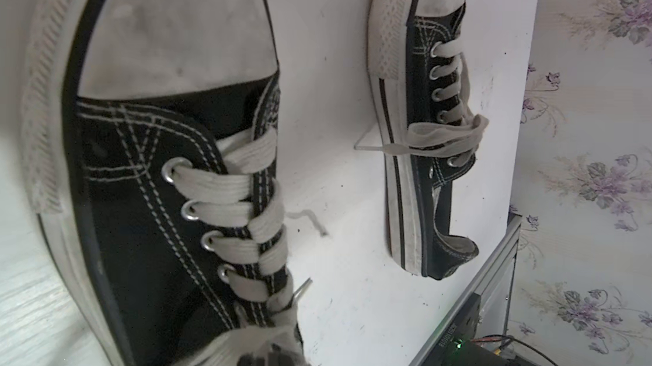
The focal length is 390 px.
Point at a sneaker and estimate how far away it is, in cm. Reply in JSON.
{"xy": [151, 64], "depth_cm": 11.0}
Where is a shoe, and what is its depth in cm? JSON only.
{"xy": [431, 130], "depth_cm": 25.4}
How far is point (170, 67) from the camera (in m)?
0.113
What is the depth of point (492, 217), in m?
0.548
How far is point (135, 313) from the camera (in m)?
0.135
